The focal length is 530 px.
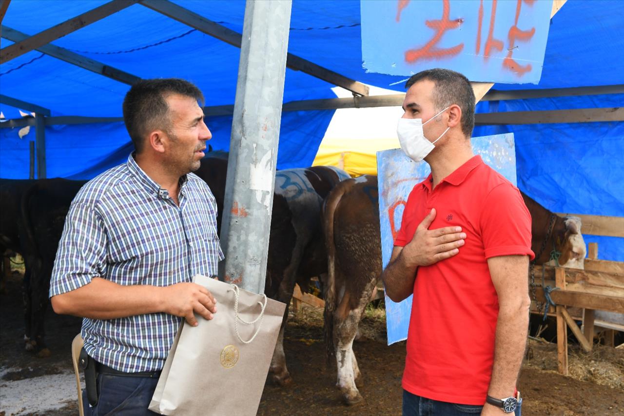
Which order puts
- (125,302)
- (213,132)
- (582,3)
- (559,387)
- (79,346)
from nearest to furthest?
(125,302) < (79,346) < (582,3) < (559,387) < (213,132)

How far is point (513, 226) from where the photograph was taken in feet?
5.48

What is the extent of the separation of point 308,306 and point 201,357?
659 cm

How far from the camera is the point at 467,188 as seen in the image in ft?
5.97

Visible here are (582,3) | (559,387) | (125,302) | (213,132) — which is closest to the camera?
(125,302)

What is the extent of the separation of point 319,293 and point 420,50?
585cm

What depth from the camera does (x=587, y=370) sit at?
17.9ft

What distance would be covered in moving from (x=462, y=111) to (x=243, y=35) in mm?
842

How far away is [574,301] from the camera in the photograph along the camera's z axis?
16.9 feet

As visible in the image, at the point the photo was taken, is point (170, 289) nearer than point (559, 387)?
Yes

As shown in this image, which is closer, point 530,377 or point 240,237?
point 240,237

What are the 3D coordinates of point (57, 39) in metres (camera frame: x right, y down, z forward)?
(-3.05, -2.02, 6.40)

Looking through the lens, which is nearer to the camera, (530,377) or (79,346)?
(79,346)

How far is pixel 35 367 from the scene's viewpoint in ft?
18.2

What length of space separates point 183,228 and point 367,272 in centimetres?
321

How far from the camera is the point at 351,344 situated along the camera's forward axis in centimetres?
485

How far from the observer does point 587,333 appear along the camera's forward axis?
6.04 metres

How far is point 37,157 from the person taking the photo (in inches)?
409

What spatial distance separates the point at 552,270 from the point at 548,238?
1.52 feet

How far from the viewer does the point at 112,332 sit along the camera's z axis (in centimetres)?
174

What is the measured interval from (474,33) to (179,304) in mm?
2331

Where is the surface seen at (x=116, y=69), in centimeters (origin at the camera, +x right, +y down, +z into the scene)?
(-284, -201, 776)

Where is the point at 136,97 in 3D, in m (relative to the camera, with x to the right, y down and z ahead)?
(-0.61, -0.38, 1.86)
